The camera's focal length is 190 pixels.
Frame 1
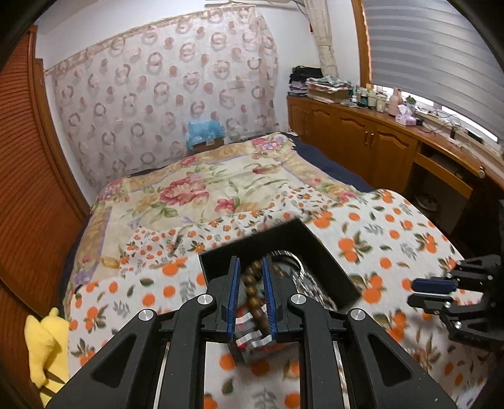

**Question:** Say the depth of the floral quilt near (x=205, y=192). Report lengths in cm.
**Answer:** 93.2cm.

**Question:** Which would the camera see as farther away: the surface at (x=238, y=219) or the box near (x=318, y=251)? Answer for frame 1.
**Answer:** The surface at (x=238, y=219).

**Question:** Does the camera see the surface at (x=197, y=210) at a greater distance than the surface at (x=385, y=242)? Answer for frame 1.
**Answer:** Yes.

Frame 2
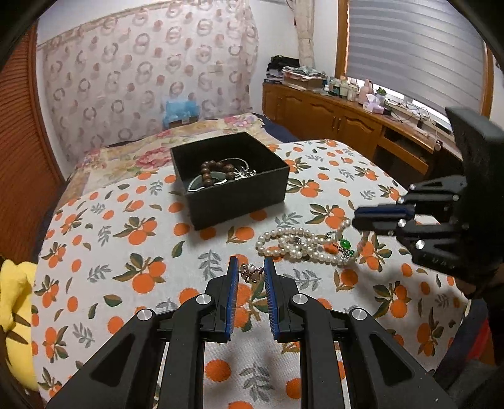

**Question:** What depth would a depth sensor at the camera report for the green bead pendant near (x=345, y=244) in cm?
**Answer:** 21.4cm.

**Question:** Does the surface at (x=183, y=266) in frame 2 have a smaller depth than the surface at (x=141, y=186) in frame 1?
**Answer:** Yes.

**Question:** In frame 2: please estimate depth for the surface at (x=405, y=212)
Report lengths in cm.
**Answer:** 13.1cm.

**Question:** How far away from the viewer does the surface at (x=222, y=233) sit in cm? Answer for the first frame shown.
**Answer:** 68.1cm.

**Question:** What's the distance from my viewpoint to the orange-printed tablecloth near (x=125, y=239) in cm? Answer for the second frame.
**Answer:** 21.0cm.

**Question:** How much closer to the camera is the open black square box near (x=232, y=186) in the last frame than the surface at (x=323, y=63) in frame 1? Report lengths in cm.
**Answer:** 123.8cm.

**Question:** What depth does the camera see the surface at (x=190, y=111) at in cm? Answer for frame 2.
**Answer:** 171.9cm.

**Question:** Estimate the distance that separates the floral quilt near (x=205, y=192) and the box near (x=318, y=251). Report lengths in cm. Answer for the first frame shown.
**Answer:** 79.9cm.

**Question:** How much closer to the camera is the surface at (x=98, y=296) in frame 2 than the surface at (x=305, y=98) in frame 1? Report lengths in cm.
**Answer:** 150.9cm.

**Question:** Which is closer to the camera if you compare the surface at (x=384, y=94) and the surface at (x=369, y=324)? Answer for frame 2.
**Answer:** The surface at (x=369, y=324).

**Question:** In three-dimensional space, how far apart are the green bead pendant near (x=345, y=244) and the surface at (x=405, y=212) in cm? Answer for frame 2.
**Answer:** 9.4cm.

